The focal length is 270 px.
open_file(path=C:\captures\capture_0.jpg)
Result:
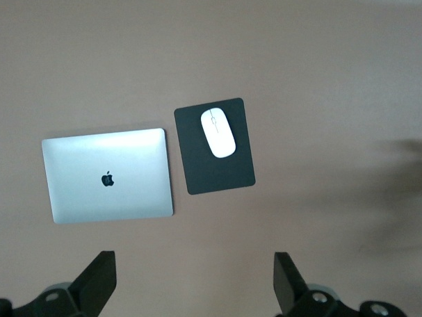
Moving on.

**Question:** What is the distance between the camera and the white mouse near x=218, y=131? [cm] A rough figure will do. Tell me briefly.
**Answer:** Somewhere near 61 cm.

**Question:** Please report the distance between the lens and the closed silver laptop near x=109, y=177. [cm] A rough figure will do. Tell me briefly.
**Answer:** It's roughly 65 cm from the lens.

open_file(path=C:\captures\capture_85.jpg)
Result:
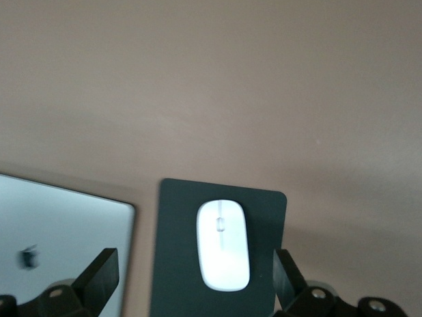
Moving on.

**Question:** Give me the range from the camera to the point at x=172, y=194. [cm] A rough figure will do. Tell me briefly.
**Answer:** The camera is 34 cm from the point at x=172, y=194.

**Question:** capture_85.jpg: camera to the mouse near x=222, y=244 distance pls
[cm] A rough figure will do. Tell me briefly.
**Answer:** It's 30 cm away.

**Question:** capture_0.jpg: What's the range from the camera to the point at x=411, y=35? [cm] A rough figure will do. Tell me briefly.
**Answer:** Somewhere near 60 cm.

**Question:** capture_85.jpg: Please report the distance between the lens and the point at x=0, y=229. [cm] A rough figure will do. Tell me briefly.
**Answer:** Roughly 39 cm from the viewpoint.

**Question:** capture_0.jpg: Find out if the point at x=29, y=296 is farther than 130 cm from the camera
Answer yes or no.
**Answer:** no

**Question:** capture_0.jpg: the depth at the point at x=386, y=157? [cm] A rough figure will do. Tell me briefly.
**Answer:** It's about 62 cm away.

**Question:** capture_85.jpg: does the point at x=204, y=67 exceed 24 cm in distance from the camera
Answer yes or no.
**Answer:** yes

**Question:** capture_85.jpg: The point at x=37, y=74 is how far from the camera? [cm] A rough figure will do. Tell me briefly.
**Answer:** It's about 37 cm away.

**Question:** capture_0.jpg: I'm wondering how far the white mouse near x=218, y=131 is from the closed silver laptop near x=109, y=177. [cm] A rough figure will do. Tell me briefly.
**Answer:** Roughly 29 cm.

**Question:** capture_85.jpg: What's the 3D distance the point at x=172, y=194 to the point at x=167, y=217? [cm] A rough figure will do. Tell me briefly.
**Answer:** About 3 cm, straight-line.

